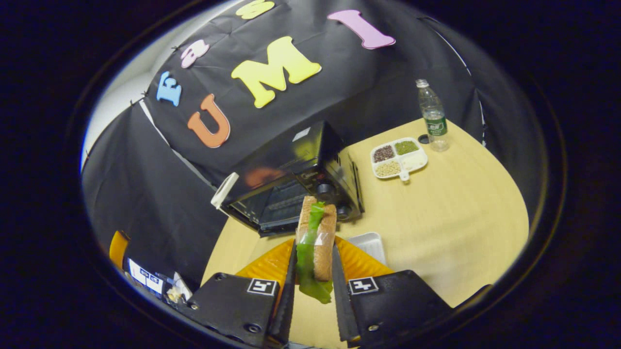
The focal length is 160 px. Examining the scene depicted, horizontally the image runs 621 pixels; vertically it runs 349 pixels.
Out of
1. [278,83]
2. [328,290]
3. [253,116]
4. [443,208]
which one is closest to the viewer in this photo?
[328,290]

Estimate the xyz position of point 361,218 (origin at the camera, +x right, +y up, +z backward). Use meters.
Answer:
(0.113, -0.108, -0.337)

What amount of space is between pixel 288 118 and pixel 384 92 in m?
0.398

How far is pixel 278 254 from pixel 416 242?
25.2 cm

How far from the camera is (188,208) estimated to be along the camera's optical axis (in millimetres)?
751

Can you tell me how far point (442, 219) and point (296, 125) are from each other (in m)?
0.624

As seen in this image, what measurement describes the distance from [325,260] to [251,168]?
15.14 inches

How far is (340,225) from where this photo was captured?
1.176 ft

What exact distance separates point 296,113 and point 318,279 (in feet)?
2.041

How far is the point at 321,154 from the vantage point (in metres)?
0.262

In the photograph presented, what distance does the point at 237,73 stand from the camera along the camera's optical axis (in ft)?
1.529

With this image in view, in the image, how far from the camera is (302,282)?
0.104m

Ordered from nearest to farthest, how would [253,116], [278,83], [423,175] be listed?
1. [423,175]
2. [278,83]
3. [253,116]

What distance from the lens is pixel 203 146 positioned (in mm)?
779

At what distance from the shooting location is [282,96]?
1.755 ft

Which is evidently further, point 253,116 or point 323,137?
point 253,116

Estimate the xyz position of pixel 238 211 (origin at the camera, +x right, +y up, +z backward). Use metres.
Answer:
(-0.212, -0.112, -0.408)

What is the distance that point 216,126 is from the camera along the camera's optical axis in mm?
677

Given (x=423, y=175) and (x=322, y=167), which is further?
(x=423, y=175)

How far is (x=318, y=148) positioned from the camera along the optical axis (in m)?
0.280

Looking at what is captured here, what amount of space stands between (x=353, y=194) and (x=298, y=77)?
50.5cm

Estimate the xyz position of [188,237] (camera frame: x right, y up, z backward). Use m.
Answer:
(-0.836, -0.462, -0.729)

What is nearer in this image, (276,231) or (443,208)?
(443,208)
